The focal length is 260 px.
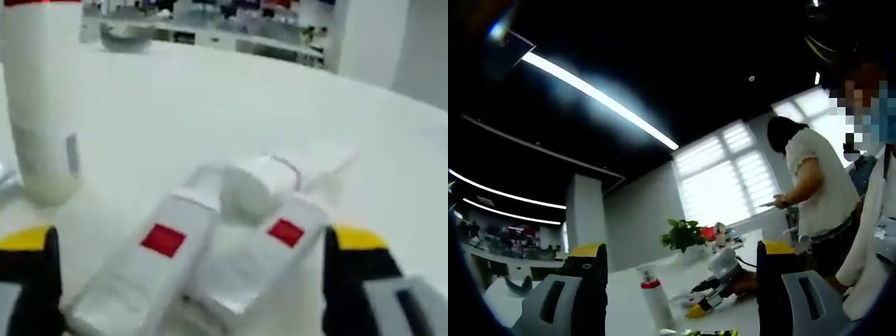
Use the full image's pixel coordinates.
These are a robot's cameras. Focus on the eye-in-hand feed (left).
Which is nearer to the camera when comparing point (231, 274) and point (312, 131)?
point (231, 274)

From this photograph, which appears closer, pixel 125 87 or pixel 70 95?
pixel 70 95

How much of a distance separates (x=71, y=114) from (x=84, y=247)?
7.5cm

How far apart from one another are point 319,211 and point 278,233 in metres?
0.030

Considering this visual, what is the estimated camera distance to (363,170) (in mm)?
258

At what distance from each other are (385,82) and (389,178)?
9.720 ft

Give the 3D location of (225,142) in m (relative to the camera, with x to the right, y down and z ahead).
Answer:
(0.002, -0.026, 0.260)

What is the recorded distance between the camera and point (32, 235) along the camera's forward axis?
0.284 ft

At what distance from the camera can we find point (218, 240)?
0.475 feet

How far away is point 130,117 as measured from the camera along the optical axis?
27.3cm

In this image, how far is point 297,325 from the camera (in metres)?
0.107

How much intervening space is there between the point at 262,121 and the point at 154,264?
0.279 metres

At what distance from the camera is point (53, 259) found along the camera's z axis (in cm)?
7.8

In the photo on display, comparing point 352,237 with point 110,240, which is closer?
point 352,237

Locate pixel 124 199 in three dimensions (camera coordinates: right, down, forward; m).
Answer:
(-0.065, 0.023, 0.162)

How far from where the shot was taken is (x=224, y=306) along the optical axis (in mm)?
82

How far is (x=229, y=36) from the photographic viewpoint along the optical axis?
215.4 cm
